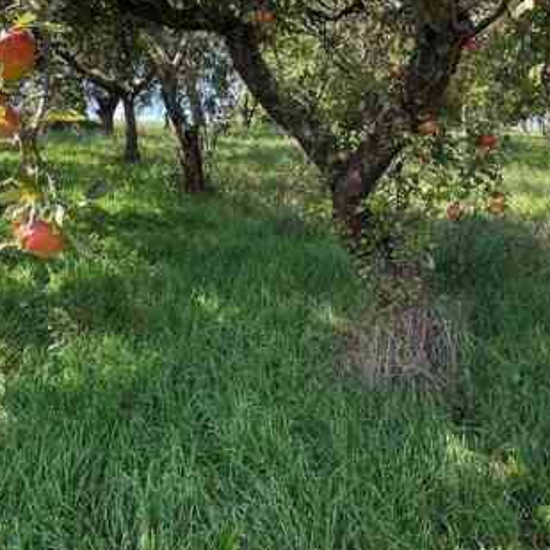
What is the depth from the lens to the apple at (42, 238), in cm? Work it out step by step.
Opposite edges: (13, 237), (64, 237)
True span across the view ~ 11.4 cm
Span in the image = 64 - 13 = 51 px
Focal length ~ 580 px
Depth = focal length * true span / span in the image = 580 * 11.4 / 51 = 129.6 cm
